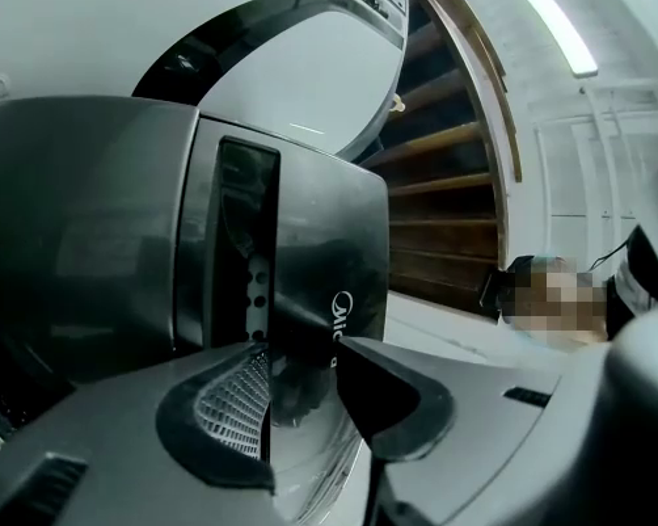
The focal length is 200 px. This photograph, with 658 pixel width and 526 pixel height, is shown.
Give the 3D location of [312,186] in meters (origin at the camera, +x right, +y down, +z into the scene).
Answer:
(-0.009, -0.042, 0.103)

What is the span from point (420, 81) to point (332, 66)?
1.059m

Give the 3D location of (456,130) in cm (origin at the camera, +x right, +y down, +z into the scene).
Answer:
(72.5, -70.2, 86.8)

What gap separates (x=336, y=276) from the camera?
11.1 centimetres

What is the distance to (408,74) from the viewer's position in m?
0.875

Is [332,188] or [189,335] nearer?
[189,335]

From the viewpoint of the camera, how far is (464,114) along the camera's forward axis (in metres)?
0.803

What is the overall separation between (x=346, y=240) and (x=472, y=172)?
1272 millimetres

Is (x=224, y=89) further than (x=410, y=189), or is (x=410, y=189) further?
(x=410, y=189)

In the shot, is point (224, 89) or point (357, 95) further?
point (357, 95)

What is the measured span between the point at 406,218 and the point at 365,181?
1.538 metres

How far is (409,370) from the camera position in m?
0.065

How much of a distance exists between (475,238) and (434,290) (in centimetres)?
63.4

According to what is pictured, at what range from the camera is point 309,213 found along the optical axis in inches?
4.07

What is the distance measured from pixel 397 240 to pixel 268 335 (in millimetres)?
1807

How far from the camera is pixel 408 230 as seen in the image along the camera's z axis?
1.675 m

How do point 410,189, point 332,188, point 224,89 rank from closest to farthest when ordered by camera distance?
point 332,188, point 224,89, point 410,189

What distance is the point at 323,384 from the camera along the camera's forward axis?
0.110 metres

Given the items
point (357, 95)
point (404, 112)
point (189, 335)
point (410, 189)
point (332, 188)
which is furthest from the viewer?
point (410, 189)

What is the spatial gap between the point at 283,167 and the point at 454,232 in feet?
5.162

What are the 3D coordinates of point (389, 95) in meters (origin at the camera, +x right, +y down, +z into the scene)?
(0.132, -0.331, 0.314)

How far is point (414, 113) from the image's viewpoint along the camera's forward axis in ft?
3.420

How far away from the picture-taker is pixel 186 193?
0.243 feet
